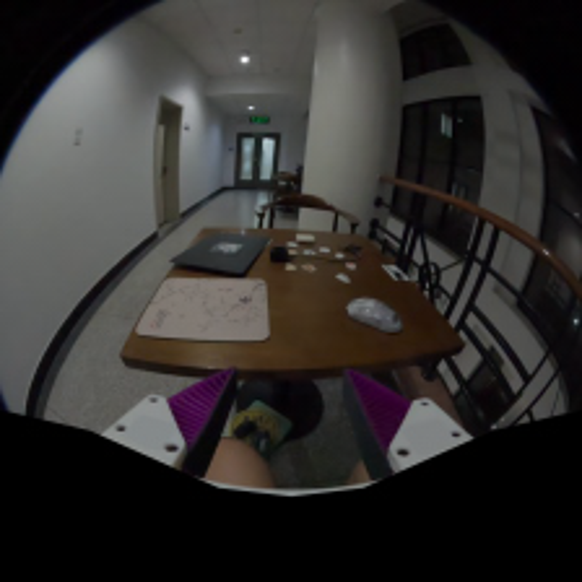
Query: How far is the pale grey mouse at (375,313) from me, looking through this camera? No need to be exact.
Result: I'd say 44 cm.
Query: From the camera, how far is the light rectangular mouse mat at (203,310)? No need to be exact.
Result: Close to 44 cm.
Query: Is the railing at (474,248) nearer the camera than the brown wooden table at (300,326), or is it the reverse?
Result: That's the brown wooden table.
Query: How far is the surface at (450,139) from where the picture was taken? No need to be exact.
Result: That's 297 cm.
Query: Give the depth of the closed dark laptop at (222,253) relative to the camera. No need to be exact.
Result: Somewhere near 66 cm.
